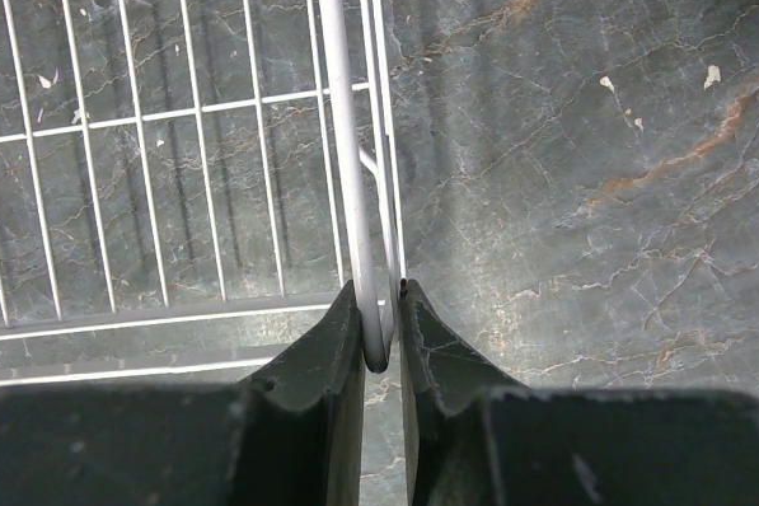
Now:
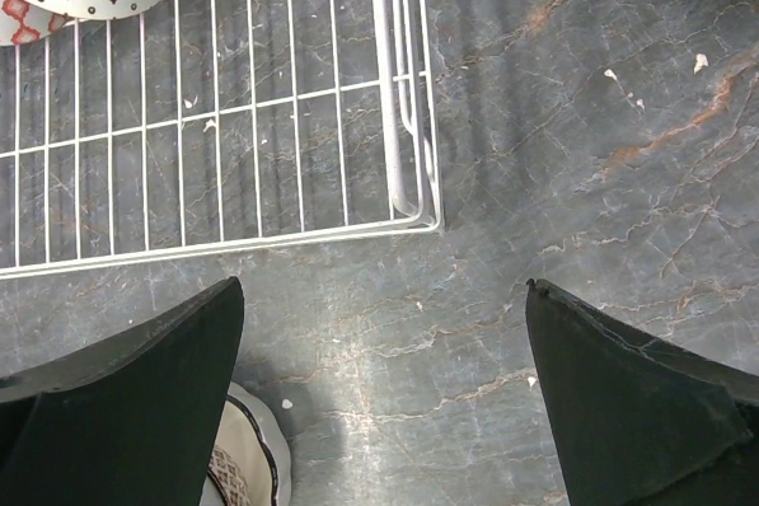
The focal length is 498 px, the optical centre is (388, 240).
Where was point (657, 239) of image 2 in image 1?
[643, 286]
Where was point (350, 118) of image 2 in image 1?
[276, 119]
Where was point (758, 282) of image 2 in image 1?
[743, 335]
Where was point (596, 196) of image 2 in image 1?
[580, 234]
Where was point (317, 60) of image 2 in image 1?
[228, 33]
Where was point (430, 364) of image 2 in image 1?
[382, 420]
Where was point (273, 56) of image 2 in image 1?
[165, 22]
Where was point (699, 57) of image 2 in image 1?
[712, 70]
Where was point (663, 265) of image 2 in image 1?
[646, 314]
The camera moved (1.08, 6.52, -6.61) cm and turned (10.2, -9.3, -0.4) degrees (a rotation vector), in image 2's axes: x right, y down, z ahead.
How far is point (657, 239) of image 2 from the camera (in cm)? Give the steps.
In image 1: (643, 286)
Lens distortion: small
Without the rotation = (643, 286) rotated by (-10.2, 9.3, 0.4) degrees = (767, 391)
Parallax in y = 391 − 239 = 152 px
Pixels from centre = 391 − 240 = 151 px
Depth = (focal length × move down − pixels from centre × move ahead) / parallax = (498 × 6.52 − 151 × (-6.61)) / 152 = (3246.96 − (-998.11)) / 152 = 4245.07 / 152 = 27.9 cm
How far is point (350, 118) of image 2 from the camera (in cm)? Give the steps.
In image 1: (276, 119)
Lens distortion: small
Without the rotation = (276, 119) rotated by (-10.2, 9.3, 0.4) degrees = (361, 211)
Parallax in y = 211 − 118 = 93 px
Pixels from centre = 211 − 240 = -29 px
Depth = (focal length × move down − pixels from centre × move ahead) / parallax = (498 × 6.52 − (-29) × (-6.61)) / 93 = (3246.96 − 191.69) / 93 = 3055.27 / 93 = 32.9 cm
